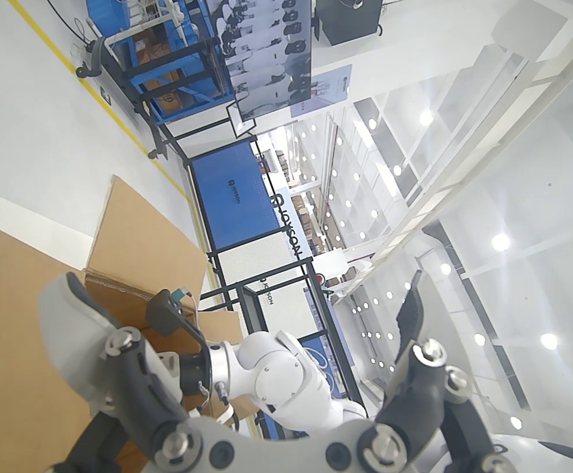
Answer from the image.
Question: Camera-to-point at x=430, y=0 range? Use a full sentence.
Answer: Looking through the camera, the point at x=430, y=0 is about 3.47 metres away.

Question: Can you tell how far the point at x=396, y=72 is from the camera? Use a full sentence.
Answer: In this image, the depth of the point at x=396, y=72 is roughly 3.89 metres.

Question: At what distance from the camera does the point at x=572, y=352 appear? Use a full sentence.
Answer: From the look of it, the point at x=572, y=352 is 3.45 metres from the camera.

Question: Need depth of the point at x=556, y=45 from the camera. Use a full sentence.
Answer: From where the picture was taken, the point at x=556, y=45 is about 3.01 metres away.

